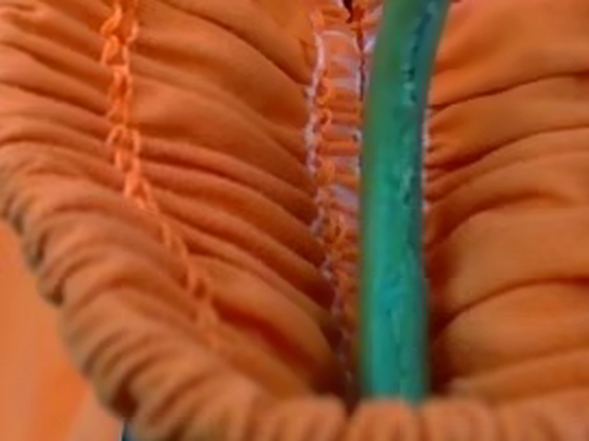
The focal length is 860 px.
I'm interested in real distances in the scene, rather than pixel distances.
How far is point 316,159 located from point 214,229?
0.78 inches

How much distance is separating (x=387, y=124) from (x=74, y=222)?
0.131 feet

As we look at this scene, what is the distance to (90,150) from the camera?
0.105 meters

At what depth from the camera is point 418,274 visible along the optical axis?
0.108 m

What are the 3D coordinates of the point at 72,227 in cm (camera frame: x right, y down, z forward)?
(-2.5, 0.1, 9.7)

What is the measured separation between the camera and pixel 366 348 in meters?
0.107

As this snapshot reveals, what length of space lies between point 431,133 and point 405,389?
33 millimetres

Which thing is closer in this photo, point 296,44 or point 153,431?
point 153,431

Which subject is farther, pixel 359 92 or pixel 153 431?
pixel 359 92

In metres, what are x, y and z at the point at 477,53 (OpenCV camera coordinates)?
(0.024, -0.022, 0.113)

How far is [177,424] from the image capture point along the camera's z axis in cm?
8.6

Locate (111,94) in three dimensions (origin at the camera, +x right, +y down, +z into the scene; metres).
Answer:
(-0.023, -0.016, 0.108)

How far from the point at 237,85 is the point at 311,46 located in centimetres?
1.5

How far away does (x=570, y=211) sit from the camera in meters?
0.105

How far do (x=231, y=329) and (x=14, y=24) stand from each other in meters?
0.047

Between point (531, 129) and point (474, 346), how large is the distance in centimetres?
2.8

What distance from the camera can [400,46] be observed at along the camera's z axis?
0.347 feet

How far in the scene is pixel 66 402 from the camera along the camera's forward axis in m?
0.216

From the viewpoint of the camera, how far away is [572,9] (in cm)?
11.0

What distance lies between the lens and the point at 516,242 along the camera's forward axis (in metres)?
0.105
